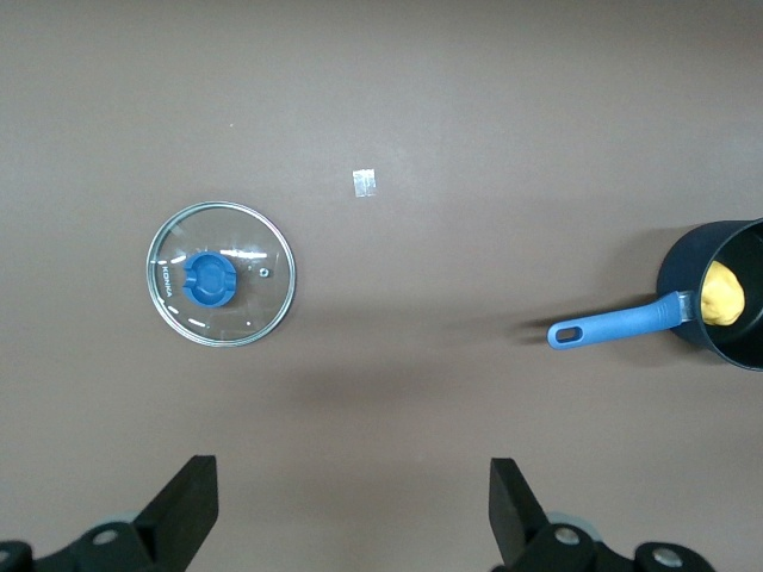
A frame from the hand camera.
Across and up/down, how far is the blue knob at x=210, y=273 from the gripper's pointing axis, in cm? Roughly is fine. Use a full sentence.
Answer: The in-plane displacement from the gripper axis to the blue knob at x=210, y=273 amounts to 18 cm left and 5 cm up.
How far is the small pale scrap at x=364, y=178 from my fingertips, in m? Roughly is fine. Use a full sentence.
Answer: Distance from the claw tips to the small pale scrap at x=364, y=178 is estimated at 0.42 m.
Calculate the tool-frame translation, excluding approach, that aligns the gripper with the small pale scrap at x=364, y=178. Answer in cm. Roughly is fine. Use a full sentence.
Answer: The in-plane displacement from the gripper axis to the small pale scrap at x=364, y=178 amounts to 1 cm left and 16 cm up.
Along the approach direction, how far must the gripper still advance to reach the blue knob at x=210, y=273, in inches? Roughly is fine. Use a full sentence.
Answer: The along-axis distance from the fingertips to the blue knob at x=210, y=273 works out to 13 in.
